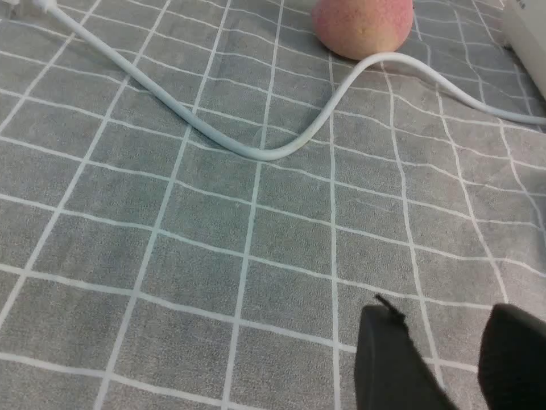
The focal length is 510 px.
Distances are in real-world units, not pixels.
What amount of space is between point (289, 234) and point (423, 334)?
8.2 cm

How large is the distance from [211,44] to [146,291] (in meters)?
0.221

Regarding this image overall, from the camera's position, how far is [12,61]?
0.282m

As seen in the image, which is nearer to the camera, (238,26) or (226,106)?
(226,106)

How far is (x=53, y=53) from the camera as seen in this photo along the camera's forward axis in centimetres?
30.0

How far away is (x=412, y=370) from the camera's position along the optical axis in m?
0.090

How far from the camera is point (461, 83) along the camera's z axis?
448 mm

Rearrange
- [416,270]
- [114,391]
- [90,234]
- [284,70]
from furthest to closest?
[284,70] → [416,270] → [90,234] → [114,391]

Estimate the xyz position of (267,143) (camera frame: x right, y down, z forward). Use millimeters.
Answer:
(-4, -38, 319)

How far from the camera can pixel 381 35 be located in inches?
15.29

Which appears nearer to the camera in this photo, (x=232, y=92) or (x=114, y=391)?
(x=114, y=391)

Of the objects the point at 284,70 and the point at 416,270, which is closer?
the point at 416,270

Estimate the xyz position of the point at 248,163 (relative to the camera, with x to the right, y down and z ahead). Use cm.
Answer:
(-1.5, -2.5, 30.2)

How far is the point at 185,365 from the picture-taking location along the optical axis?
20.2 cm

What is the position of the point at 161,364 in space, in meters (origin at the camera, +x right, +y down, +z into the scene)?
(-0.044, 0.062, 0.198)

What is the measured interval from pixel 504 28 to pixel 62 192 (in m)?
0.482

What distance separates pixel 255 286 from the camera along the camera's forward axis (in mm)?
242

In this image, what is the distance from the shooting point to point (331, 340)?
0.239m

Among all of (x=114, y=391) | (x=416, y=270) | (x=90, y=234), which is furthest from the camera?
(x=416, y=270)

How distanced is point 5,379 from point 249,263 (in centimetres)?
11.6

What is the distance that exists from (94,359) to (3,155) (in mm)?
112

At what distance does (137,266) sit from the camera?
0.734ft

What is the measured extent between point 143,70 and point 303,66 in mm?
129
